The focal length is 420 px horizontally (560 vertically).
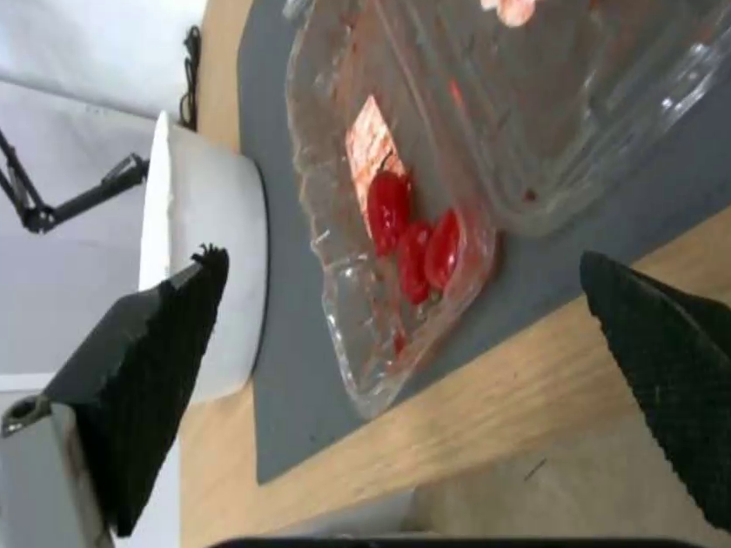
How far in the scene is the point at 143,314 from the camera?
0.090 meters

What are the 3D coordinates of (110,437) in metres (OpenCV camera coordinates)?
(-0.044, 0.021, 0.074)

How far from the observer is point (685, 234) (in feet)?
0.402

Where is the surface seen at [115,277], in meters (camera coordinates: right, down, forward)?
(-0.666, 0.005, 1.133)

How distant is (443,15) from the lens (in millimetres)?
203

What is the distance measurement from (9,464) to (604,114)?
168 mm

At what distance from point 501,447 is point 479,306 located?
4.5 centimetres

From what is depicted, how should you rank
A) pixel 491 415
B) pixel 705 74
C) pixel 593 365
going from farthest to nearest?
pixel 491 415 → pixel 593 365 → pixel 705 74

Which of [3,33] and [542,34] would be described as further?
[3,33]

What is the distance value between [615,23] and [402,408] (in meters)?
0.161

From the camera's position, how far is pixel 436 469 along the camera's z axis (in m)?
0.206

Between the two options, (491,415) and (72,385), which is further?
(491,415)

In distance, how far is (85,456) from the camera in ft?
0.238

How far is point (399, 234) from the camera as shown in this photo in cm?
21.5

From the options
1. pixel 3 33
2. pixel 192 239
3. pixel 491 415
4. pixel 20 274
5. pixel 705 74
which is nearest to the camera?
pixel 705 74

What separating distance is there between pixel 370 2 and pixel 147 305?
0.221 metres

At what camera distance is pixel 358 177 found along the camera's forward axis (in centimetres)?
26.3

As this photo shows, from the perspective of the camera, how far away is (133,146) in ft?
3.006

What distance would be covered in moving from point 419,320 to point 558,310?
69mm

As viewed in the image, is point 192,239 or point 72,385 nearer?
point 72,385

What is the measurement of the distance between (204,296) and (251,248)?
27.2 cm

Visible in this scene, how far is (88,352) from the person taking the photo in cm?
8.2

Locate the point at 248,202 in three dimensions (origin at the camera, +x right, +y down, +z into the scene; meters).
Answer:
(-0.106, -0.049, 0.385)
